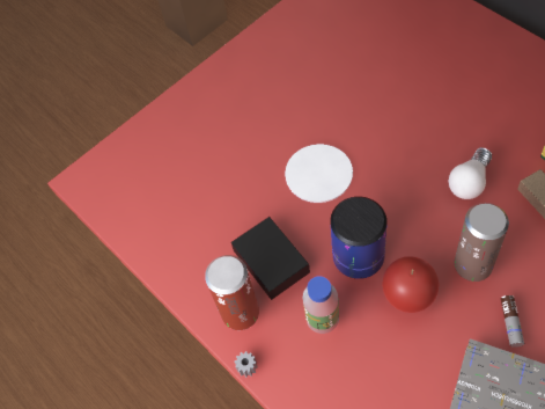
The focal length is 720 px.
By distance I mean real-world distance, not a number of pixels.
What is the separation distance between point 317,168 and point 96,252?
94.5 centimetres

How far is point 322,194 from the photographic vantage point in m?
1.084

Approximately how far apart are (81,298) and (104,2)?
3.415ft

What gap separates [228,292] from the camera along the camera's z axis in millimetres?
881

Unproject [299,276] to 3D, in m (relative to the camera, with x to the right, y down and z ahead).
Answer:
(0.037, 0.100, 1.010)

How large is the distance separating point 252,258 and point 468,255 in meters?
0.293

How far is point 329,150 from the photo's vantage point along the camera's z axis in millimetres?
1122

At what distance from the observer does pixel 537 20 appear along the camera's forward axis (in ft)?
3.998

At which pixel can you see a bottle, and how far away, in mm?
[321,305], 910 mm

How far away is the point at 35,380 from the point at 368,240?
1.111 metres

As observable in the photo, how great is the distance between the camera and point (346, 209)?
946 millimetres

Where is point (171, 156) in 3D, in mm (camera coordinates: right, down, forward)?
(-162, -76, 1151)

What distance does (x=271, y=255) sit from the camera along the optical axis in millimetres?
1012

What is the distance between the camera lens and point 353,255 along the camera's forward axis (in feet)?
3.108

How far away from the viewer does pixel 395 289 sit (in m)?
0.939

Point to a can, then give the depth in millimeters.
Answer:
[480, 241], 889 millimeters
